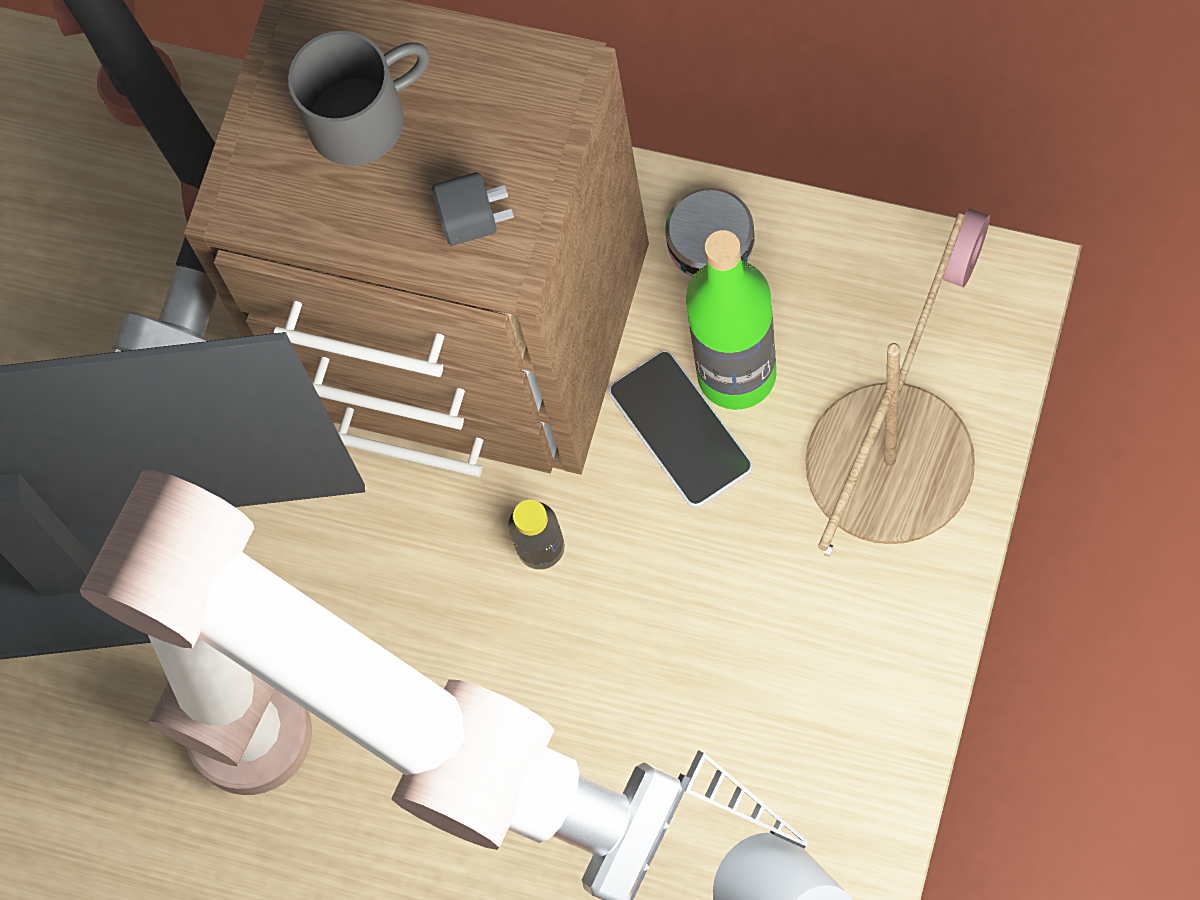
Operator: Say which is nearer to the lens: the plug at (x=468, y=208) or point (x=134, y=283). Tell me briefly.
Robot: Should be the plug at (x=468, y=208).
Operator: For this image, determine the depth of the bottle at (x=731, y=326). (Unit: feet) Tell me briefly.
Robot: Around 8.1 feet.
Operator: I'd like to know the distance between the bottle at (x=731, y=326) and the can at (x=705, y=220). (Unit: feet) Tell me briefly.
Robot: Estimated: 0.8 feet.
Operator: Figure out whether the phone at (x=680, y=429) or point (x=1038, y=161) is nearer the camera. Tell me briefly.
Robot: Going with the phone at (x=680, y=429).
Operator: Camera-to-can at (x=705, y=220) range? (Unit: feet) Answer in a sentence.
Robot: Its depth is about 8.8 feet.
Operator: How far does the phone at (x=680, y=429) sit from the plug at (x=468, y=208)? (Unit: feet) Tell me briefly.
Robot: Around 1.5 feet, point to point.
